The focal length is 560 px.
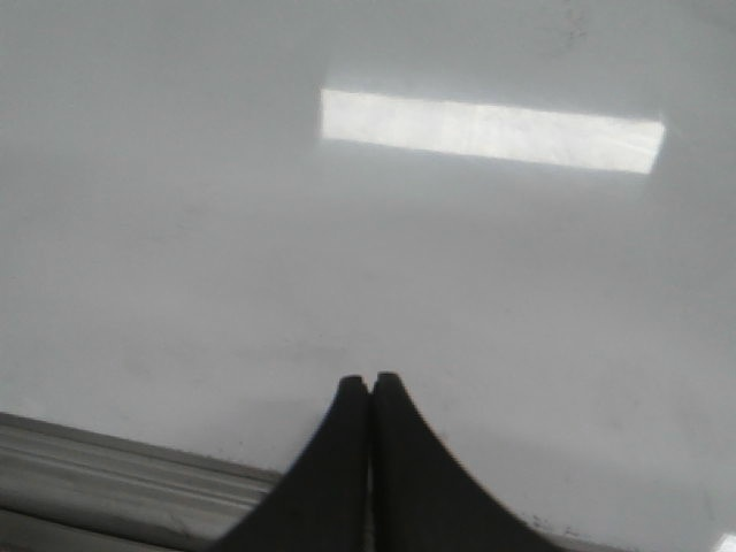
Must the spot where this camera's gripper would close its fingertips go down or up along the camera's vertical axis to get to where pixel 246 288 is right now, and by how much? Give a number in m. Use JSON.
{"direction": "up", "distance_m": 0.025}

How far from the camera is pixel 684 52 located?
0.551 feet

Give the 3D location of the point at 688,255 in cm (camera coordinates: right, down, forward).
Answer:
(9.0, -0.2, 16.2)

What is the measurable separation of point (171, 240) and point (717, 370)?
0.16 metres

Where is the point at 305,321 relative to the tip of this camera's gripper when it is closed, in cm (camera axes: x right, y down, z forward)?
(-2.0, -1.6, 4.3)

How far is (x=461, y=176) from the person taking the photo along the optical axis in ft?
0.54

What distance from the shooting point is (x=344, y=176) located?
0.16 m

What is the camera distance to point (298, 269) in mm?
162

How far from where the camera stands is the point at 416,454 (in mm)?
82

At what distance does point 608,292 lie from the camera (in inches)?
6.34

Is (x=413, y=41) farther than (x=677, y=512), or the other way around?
(x=413, y=41)

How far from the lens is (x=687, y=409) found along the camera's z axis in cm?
15.2

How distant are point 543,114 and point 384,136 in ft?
0.15

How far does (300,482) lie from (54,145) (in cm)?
13.7

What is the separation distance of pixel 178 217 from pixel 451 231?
7.9cm

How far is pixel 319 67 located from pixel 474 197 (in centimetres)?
6.0

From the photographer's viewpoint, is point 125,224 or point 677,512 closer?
point 677,512

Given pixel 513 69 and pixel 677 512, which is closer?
pixel 677 512

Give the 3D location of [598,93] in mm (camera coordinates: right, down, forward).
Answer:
(66, -50, 167)

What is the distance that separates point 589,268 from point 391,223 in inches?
2.28

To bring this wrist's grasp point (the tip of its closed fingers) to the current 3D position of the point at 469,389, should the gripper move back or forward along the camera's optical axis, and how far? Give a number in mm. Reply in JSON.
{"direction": "forward", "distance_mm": 39}

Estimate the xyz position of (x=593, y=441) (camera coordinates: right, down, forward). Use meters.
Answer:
(0.059, 0.047, 0.151)

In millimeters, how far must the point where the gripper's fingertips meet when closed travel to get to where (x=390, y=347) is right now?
43

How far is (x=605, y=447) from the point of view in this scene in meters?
0.15

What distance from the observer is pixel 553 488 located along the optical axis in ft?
0.47
